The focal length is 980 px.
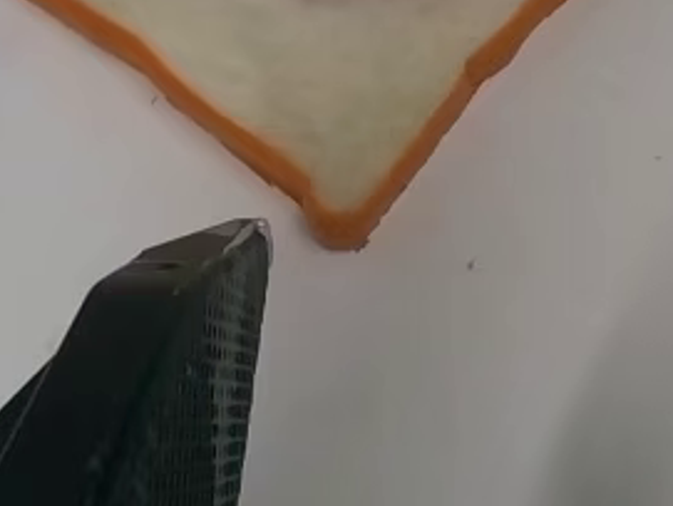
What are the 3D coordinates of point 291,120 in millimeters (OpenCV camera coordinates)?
(-8, -23, 173)

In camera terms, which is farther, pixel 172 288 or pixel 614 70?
pixel 614 70

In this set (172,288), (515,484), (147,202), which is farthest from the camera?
(147,202)

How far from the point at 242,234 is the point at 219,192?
0.08 metres

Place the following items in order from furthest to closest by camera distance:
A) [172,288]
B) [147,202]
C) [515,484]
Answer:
[147,202] → [515,484] → [172,288]

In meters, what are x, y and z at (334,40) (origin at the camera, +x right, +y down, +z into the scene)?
(-0.001, -0.039, 0.180)

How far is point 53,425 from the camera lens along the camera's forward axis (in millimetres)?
70

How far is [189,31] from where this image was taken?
0.587ft

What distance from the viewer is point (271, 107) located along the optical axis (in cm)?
17.3

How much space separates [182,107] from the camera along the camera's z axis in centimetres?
18.1

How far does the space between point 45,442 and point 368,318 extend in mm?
101

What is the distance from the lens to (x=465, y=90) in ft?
0.59

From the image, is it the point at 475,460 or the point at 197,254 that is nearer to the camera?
the point at 197,254

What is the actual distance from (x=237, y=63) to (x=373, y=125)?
27 millimetres

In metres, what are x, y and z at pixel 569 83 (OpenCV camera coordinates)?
(0.045, -0.033, 0.184)

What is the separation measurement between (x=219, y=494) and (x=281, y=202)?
91mm

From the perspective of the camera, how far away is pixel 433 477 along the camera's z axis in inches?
6.12

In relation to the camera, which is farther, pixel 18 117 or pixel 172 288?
pixel 18 117

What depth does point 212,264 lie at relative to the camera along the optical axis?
0.295 ft

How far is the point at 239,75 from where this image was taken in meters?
0.18

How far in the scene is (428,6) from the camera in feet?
0.60

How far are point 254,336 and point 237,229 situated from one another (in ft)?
0.04

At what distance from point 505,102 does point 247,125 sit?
0.05 metres
